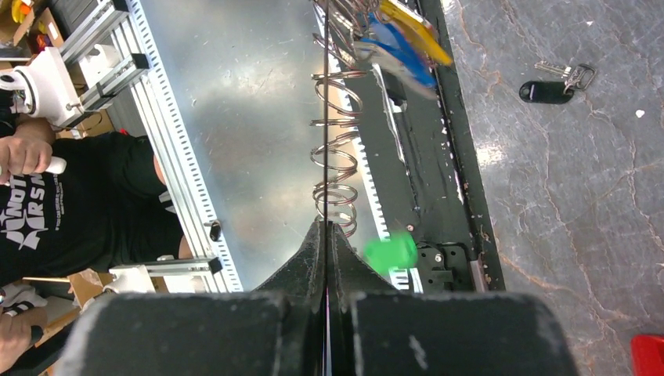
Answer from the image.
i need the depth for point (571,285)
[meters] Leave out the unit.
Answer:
0.389
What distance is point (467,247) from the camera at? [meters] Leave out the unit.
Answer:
0.439
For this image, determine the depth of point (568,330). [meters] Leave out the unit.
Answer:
0.406
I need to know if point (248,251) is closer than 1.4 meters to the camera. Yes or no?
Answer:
yes
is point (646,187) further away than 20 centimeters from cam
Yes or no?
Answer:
yes
